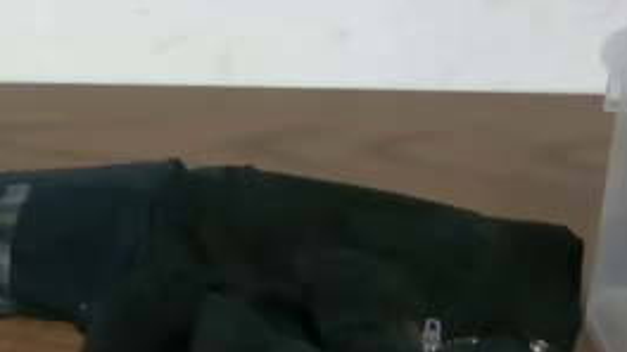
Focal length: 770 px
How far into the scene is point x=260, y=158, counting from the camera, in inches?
20.1 in

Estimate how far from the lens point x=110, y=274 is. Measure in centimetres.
35.8 cm

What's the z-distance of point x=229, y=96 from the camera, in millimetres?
597 mm

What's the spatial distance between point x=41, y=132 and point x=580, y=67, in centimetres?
40.4 cm

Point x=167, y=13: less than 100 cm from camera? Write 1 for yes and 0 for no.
1

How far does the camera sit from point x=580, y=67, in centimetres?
61.8 cm

